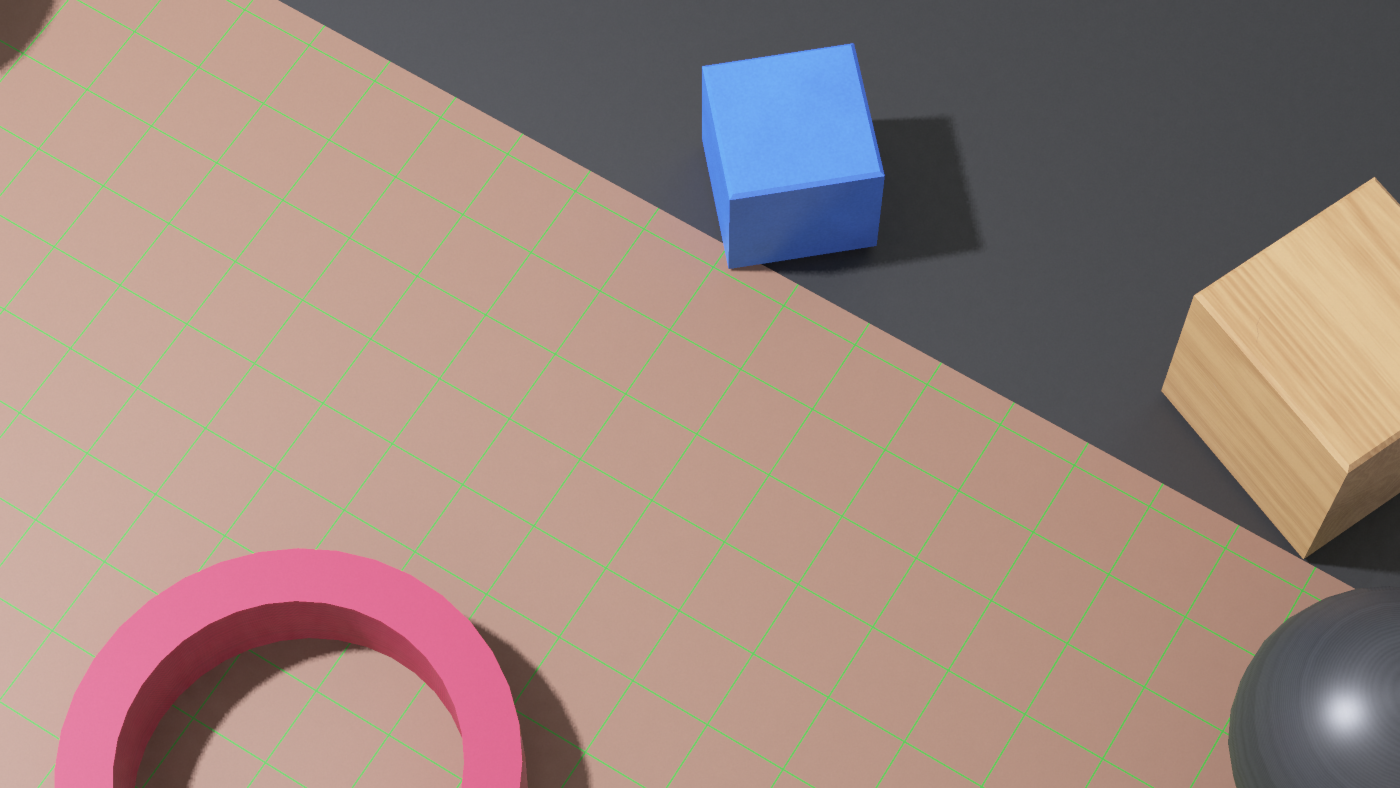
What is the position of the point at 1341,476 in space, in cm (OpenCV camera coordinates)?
(13.9, 1.8, 62.6)

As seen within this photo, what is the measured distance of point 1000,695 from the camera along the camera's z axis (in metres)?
0.66

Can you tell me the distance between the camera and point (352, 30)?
0.73 m

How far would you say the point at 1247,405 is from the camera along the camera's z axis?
25.51 inches

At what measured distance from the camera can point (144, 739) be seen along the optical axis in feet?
2.12

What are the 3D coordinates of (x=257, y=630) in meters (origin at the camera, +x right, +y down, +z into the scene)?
(-0.100, 0.054, 0.652)

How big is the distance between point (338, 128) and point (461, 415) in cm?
8.5

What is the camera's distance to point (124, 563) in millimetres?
669

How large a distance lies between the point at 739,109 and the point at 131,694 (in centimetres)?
19.4

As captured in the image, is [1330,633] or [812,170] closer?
[1330,633]

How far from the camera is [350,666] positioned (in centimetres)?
65.9

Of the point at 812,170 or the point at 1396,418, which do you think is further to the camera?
the point at 812,170

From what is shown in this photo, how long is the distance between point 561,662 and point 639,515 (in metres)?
0.04

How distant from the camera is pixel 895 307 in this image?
698 mm

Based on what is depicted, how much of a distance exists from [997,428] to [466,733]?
14.9 centimetres

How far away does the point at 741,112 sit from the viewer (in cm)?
67.7

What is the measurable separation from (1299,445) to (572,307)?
0.18 meters

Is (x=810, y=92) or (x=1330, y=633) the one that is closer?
(x=1330, y=633)

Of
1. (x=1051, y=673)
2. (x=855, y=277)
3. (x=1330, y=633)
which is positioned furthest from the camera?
(x=855, y=277)

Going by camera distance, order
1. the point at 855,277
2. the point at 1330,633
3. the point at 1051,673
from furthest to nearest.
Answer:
1. the point at 855,277
2. the point at 1051,673
3. the point at 1330,633

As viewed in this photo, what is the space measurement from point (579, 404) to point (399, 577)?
7.0 cm

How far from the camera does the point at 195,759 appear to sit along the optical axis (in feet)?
2.13

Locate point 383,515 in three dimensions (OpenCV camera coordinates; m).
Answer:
(-0.074, 0.028, 0.674)
